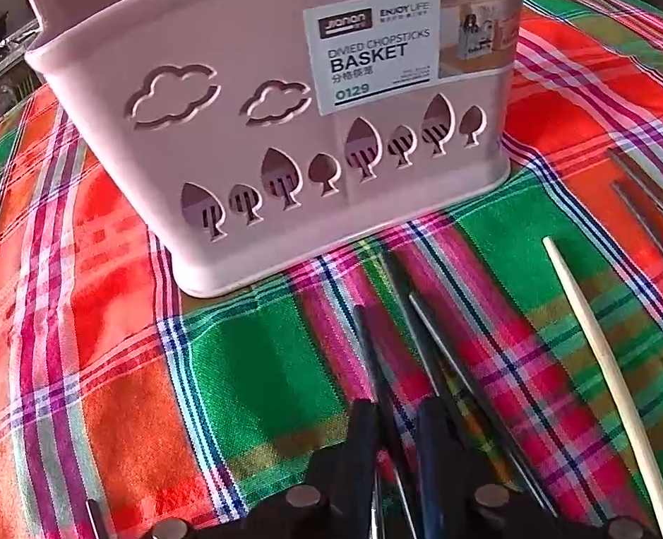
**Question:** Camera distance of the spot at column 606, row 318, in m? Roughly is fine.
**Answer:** 0.13

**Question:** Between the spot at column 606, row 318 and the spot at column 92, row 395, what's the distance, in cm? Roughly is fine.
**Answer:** 19

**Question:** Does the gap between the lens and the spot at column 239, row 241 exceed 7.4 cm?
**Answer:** Yes.

